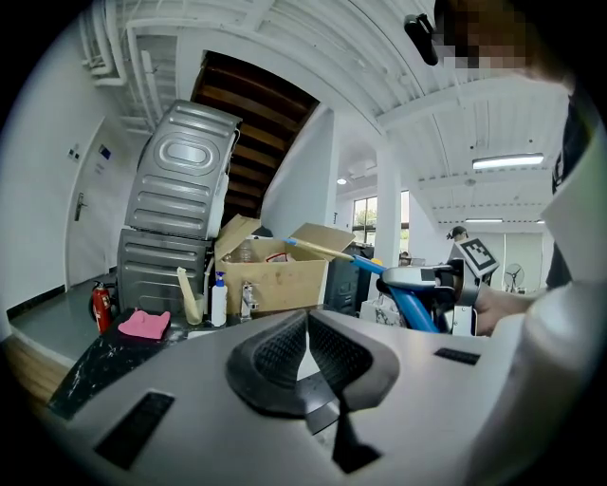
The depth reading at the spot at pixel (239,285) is 0.56 metres.
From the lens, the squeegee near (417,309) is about 0.16 metres away.
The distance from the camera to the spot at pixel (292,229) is 1.51 metres.
